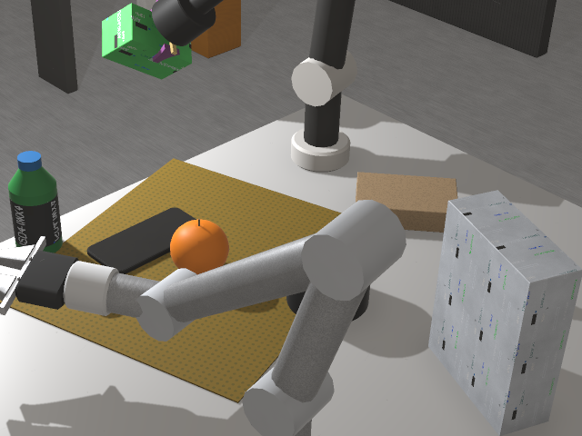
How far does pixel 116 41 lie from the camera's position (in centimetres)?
169.6

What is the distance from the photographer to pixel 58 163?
9.443ft

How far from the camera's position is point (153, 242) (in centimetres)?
144.5

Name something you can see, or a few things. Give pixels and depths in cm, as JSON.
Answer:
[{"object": "phone", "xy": [139, 242], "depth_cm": 144.6}]

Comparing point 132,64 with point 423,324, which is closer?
point 423,324

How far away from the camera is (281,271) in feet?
3.018

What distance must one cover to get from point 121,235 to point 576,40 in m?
2.597

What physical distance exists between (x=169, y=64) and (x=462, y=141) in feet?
4.817

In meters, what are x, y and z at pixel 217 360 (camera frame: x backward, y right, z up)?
(-1.265, -0.087, -0.168)

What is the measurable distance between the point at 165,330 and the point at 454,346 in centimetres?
33.4

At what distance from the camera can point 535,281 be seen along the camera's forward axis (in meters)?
1.063

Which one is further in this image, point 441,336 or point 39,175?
point 39,175

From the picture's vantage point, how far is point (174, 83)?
3.295 metres

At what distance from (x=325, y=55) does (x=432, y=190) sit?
0.812ft

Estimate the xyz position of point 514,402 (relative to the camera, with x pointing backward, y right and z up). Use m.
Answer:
(-1.156, 0.241, -0.200)

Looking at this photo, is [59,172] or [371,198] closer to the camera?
[371,198]

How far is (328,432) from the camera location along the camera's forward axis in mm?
1175

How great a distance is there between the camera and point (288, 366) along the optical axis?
3.066ft
